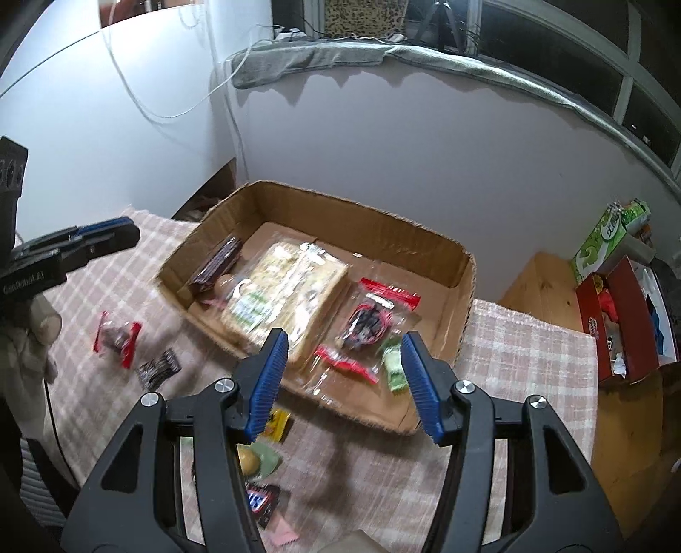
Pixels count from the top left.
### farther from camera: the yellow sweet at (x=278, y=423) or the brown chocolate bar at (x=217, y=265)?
The brown chocolate bar.

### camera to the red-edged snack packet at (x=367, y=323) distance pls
8.1 inches.

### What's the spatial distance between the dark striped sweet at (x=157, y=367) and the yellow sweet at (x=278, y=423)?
5.4 inches.

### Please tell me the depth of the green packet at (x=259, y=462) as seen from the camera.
6.3 inches.

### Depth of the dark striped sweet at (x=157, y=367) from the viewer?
7.9 inches.

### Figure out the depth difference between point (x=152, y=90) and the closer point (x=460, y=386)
11.2 inches.

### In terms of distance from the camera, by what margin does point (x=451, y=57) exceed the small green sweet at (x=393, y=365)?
6.5 inches.

